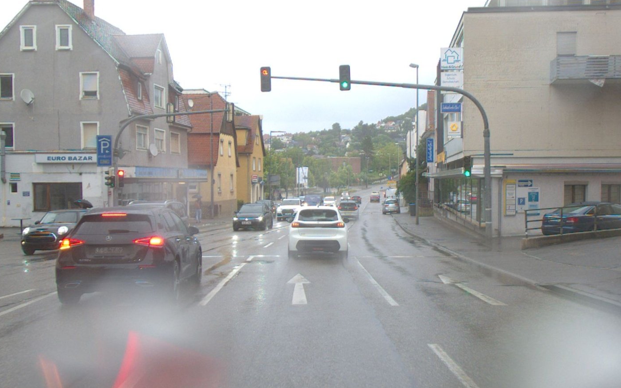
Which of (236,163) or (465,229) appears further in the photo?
(236,163)

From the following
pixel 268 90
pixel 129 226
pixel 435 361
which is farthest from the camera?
pixel 268 90

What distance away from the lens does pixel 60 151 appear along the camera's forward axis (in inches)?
1724

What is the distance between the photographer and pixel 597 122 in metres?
35.5

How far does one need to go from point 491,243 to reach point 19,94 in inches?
1229

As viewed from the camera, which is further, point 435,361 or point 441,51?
point 441,51

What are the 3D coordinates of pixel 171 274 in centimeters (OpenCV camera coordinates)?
(-202, 112, 1046)

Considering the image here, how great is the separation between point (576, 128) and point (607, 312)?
2755 centimetres

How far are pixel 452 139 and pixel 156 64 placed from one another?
20066mm

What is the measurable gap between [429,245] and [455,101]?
12.7 metres

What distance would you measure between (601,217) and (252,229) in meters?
20.6

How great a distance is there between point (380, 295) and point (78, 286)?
4.78 m

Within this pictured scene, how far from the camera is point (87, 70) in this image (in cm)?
4361

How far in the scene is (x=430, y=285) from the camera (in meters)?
13.3

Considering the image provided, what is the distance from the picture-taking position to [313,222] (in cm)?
1913

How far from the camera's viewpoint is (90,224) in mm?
10318

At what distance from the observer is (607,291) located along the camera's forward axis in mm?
11568

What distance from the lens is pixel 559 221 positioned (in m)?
25.0

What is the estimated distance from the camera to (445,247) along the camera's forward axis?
2450cm

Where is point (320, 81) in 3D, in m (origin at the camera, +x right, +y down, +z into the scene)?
(0.40, -4.46, 29.69)

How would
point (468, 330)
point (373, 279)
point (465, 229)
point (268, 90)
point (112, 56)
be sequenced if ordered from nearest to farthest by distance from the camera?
point (468, 330) → point (373, 279) → point (268, 90) → point (465, 229) → point (112, 56)

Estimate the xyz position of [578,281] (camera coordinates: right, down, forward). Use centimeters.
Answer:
(507, 159, 1339)
